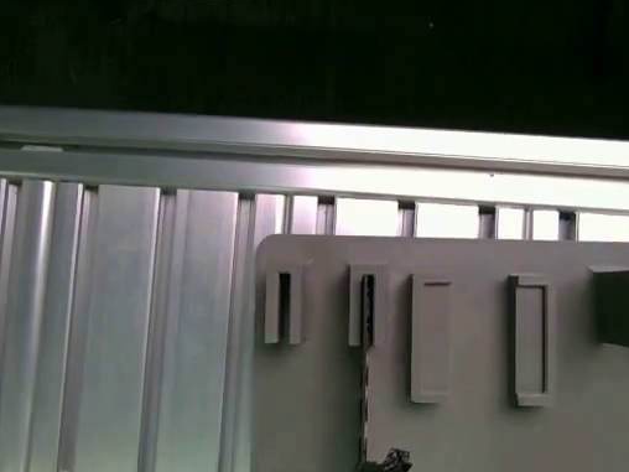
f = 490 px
[request] How much distance lies between the grey fixture block seen at 560,451 and the surface at 389,48, point to point?
[reply] 962 millimetres
[request] More than 100 millimetres between the camera and the grey fixture block seen at 560,451?
[reply] Yep
[request] I want to know how far the surface at 150,413 is from the camera.
[reply] 235 millimetres
[request] Out of the surface at 381,451 and the surface at 540,5, which is closer in?
[reply] The surface at 381,451
[request] Find the difference in distance from the camera, the surface at 422,114 versus the surface at 594,420.
[reply] 806 millimetres
